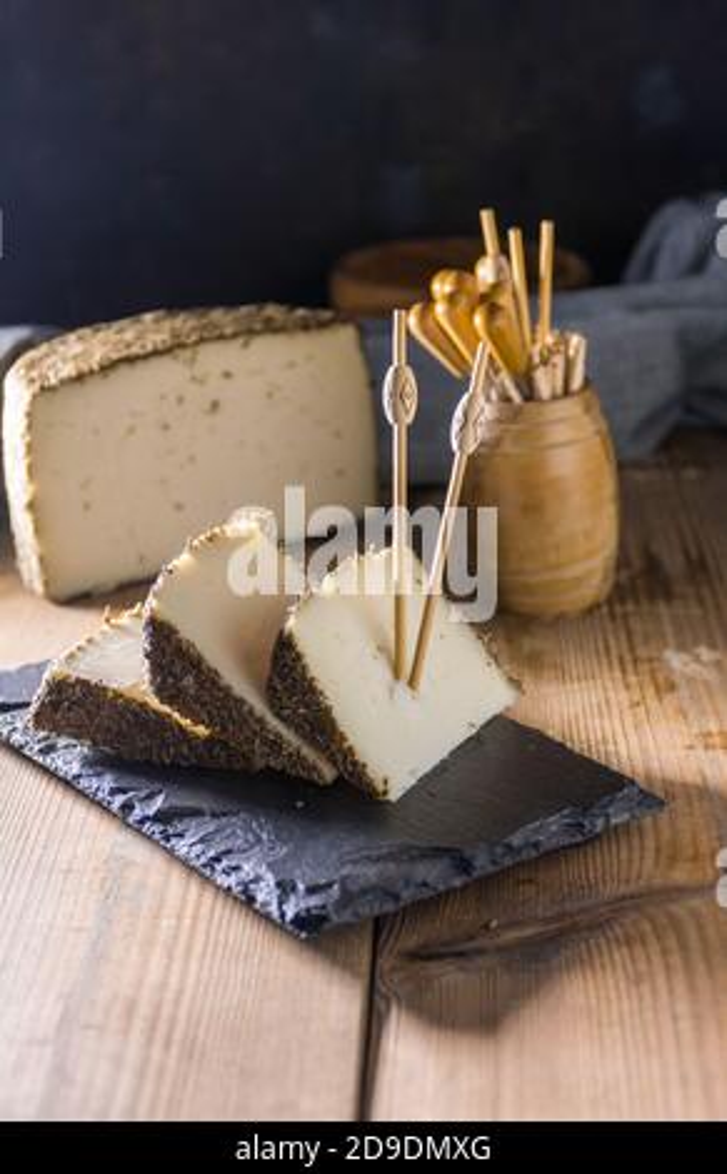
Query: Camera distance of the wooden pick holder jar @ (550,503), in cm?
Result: I'd say 90.2 cm.
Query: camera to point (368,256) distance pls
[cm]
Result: 111.7 cm or so.
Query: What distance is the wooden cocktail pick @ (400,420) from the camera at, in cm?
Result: Depth: 77.8 cm.
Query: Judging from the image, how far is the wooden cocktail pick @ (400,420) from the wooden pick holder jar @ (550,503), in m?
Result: Somewhere around 0.133 m.
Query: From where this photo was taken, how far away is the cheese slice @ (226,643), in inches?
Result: The depth is 31.1 in.
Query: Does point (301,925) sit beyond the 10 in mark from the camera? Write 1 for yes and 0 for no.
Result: 1
